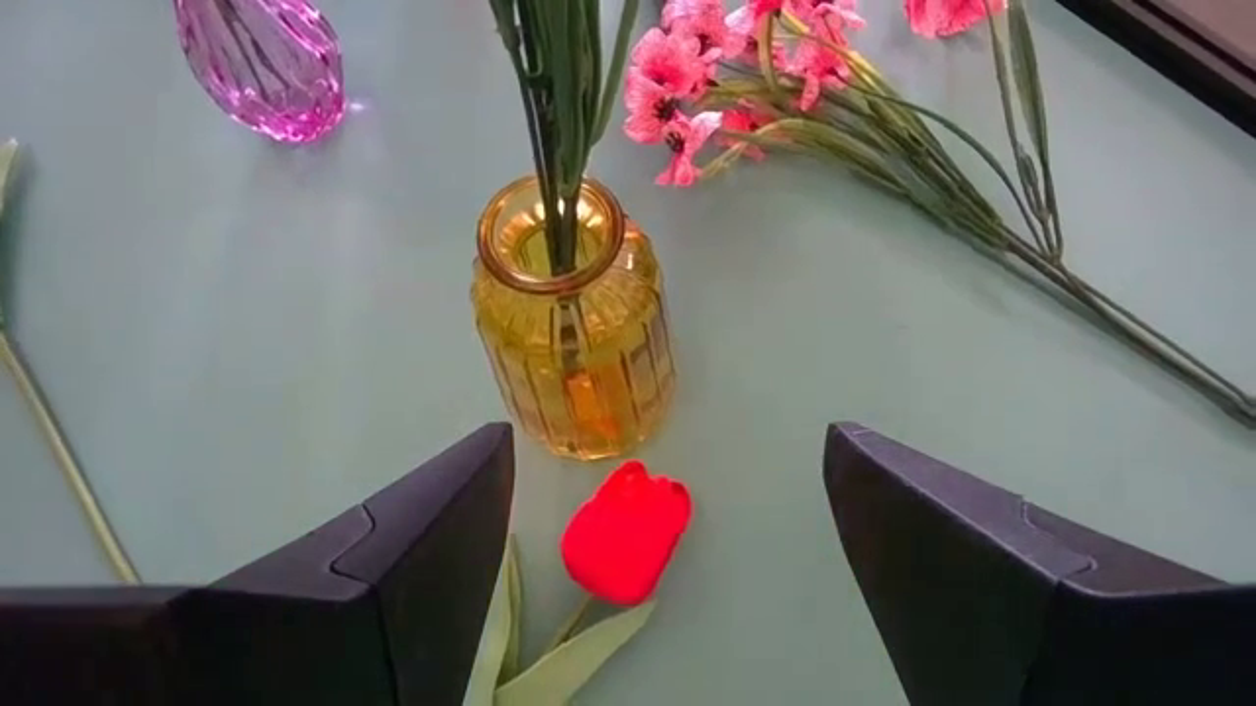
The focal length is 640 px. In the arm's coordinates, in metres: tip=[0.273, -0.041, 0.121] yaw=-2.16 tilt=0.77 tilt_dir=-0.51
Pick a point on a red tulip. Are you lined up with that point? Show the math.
Red tulip: at (621, 538)
Spot straight below the gripper: (681, 538)
Error right in the image ≈ -0.020 m
Error up in the image ≈ 0.000 m
Image right, in the arm's axes = (cos(yaw), sin(yaw)) = (cos(-2.16), sin(-2.16)) = (-0.556, -0.831)
Image up, in the arm's axes = (-sin(yaw), cos(yaw)) = (0.831, -0.556)
Move = error right * image right + error up * image up = -0.020 * (-0.556, -0.831) + 0.000 * (0.831, -0.556) = (0.011, 0.017) m
Goal = tip + move = (0.273, -0.041) + (0.011, 0.017) = (0.284, -0.024) m
Distance to move = sqrt(0.011^2 + 0.017^2) = 0.02025 m
Lined up (within 0.02 m)? 0.02025 >= 0.02, so no
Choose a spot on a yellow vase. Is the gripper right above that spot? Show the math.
Yellow vase: at (574, 326)
Spot straight below the gripper: (681, 538)
Error right in the image ≈ -0.028 m
Error up in the image ≈ 0.047 m
Image right, in the arm's axes = (cos(yaw), sin(yaw)) = (cos(-2.16), sin(-2.16)) = (-0.556, -0.831)
Image up, in the arm's axes = (-sin(yaw), cos(yaw)) = (0.831, -0.556)
Move = error right * image right + error up * image up = -0.028 * (-0.556, -0.831) + 0.047 * (0.831, -0.556) = (0.055, -0.003) m
Goal = tip + move = (0.273, -0.041) + (0.055, -0.003) = (0.328, -0.044) m
Distance to move = sqrt(0.055^2 + (-0.003)^2) = 0.055 m
Lined up (within 0.02 m)? 0.055 >= 0.02, so no
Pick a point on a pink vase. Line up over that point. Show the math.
Pink vase: at (260, 42)
Spot straight below the gripper: (681, 538)
Error right in the image ≈ -0.171 m
Error up in the image ≈ 0.198 m
Image right, in the arm's axes = (cos(yaw), sin(yaw)) = (cos(-2.16), sin(-2.16)) = (-0.556, -0.831)
Image up, in the arm's axes = (-sin(yaw), cos(yaw)) = (0.831, -0.556)
Move = error right * image right + error up * image up = -0.171 * (-0.556, -0.831) + 0.198 * (0.831, -0.556) = (0.260, 0.032) m
Goal = tip + move = (0.273, -0.041) + (0.260, 0.032) = (0.533, -0.009) m
Distance to move = sqrt(0.260^2 + 0.032^2) = 0.262 m
Already lined up (within 0.02 m)? 0.262 >= 0.02, so no
